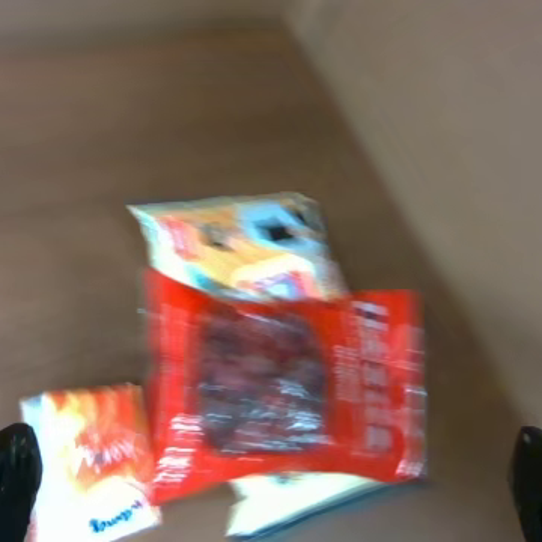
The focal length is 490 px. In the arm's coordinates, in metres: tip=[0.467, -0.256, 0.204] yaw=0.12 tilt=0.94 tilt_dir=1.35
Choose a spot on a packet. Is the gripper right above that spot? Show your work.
Packet: pixel (94, 499)
Going straight down, the gripper lands at: (119, 477)
Error right in the picture: about -0.011 m
Error up in the picture: about -0.011 m
Picture right, in the arm's axes = (cos(yaw), sin(yaw)) = (cos(0.12), sin(0.12)) = (0.993, 0.120)
Picture up, in the arm's axes = (-sin(yaw), cos(yaw)) = (-0.120, 0.993)
Move = error right * picture right + error up * picture up = -0.011 * (0.993, 0.120) + (-0.011) * (-0.120, 0.993) = (-0.010, -0.012) m
Goal = tip + move = (0.467, -0.256) + (-0.010, -0.012) = (0.457, -0.268) m
Length of the move = sqrt((-0.010)^2 + (-0.012)^2) = 0.016 m
Lined up (within 0.02 m)? 0.016 < 0.02, so yes
